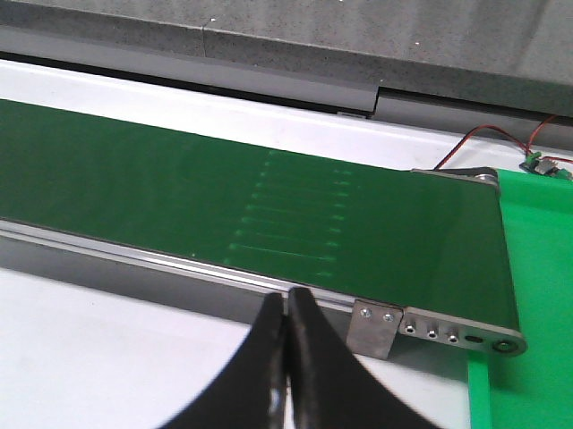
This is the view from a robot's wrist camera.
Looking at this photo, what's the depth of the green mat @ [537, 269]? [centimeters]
33.4 centimeters.
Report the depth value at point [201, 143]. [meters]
0.345 meters.
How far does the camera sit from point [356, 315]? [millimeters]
258 millimeters.
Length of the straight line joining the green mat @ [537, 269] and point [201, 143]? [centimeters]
27.4 centimeters.
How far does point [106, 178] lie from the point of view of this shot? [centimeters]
31.2 centimeters.
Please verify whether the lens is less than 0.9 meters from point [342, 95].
Yep.
